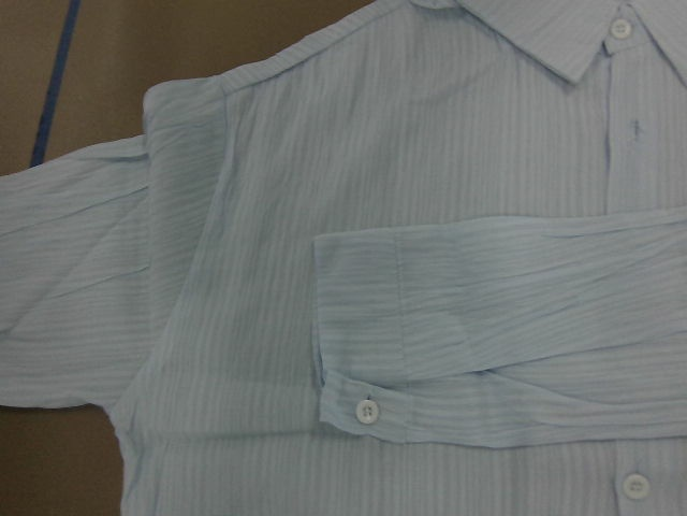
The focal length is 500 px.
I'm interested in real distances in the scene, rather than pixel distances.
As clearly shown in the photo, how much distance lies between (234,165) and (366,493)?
8.29 inches

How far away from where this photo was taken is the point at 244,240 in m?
0.308

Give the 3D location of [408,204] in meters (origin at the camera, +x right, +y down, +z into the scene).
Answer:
(0.038, -0.031, 0.297)

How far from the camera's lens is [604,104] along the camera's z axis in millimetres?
290

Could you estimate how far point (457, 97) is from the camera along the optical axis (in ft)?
1.007

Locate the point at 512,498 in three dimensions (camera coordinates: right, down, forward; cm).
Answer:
(8.5, 12.2, 25.0)

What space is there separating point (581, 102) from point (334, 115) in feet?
0.488

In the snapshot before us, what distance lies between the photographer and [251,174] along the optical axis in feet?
1.042

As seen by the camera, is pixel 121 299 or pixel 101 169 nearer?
pixel 121 299

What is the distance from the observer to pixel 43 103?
0.361 m

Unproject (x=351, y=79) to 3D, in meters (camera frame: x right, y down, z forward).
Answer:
(0.004, -0.115, 0.321)

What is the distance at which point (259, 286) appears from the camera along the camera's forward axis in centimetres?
29.9

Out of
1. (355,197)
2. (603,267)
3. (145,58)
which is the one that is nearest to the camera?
(603,267)

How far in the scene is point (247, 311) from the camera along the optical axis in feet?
0.971

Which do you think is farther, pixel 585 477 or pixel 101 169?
pixel 101 169

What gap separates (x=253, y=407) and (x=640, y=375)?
205 mm

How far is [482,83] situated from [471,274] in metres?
0.121

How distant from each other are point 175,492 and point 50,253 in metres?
0.175

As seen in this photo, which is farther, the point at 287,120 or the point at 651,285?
the point at 287,120

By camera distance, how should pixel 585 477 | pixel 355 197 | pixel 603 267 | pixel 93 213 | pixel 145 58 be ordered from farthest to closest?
pixel 145 58, pixel 93 213, pixel 355 197, pixel 603 267, pixel 585 477

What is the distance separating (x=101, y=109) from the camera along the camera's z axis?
351 millimetres

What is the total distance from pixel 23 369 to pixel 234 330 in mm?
142

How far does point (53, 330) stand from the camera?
0.315 meters
